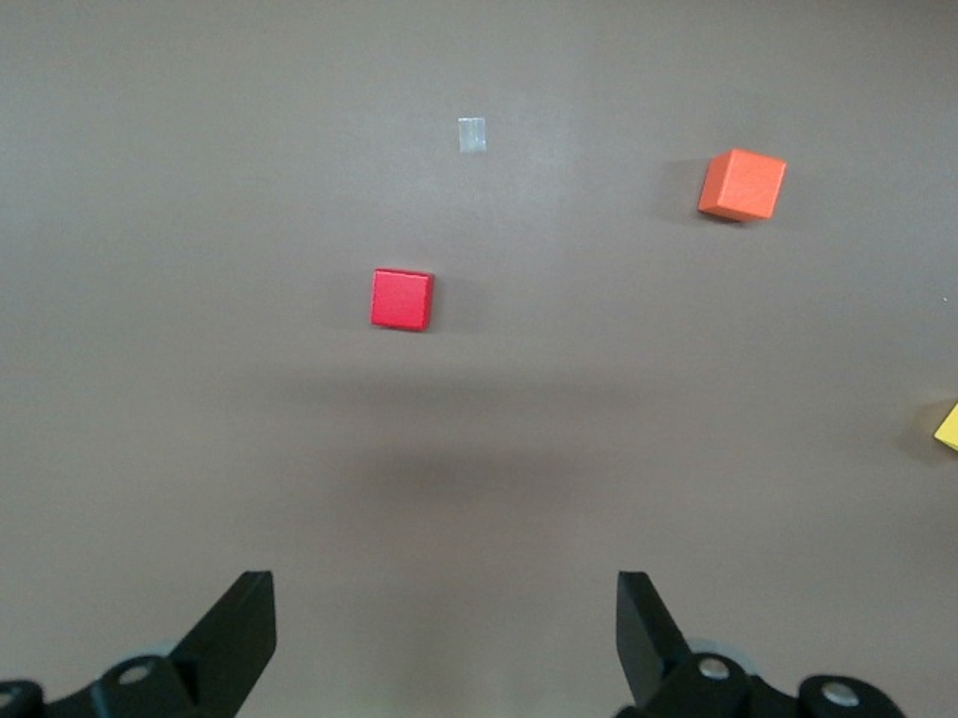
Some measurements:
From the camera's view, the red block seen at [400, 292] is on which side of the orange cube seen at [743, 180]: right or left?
left

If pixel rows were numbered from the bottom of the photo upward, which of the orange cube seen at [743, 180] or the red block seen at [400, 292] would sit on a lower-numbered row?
the red block

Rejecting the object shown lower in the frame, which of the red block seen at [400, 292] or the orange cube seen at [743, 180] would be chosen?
the orange cube

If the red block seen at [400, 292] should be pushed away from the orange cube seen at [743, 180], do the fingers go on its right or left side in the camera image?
right

